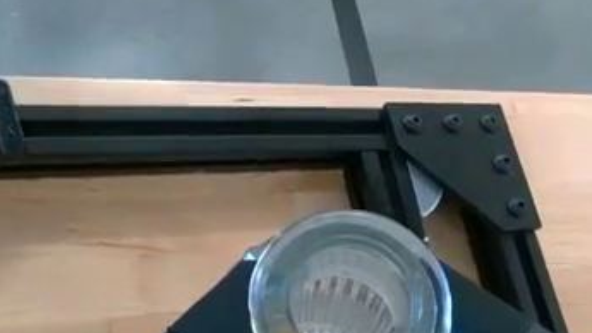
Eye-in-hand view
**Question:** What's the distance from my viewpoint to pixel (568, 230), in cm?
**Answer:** 27.5 centimetres, roughly.

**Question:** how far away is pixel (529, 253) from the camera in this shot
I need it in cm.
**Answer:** Pixel (529, 253) sits about 23.8 centimetres away.

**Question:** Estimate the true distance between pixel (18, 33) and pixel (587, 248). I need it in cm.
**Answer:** I'd say 123.0 centimetres.

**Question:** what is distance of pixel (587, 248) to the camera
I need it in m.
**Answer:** About 0.274 metres from the camera.

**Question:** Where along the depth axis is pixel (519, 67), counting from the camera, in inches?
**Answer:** The depth is 62.7 inches.

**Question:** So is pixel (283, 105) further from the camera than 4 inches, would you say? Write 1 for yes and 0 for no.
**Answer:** 1

